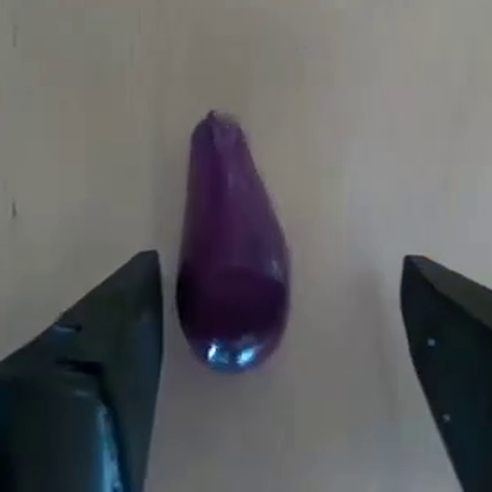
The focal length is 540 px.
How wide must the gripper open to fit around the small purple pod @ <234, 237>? 2.2cm
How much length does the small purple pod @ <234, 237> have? 5.7cm
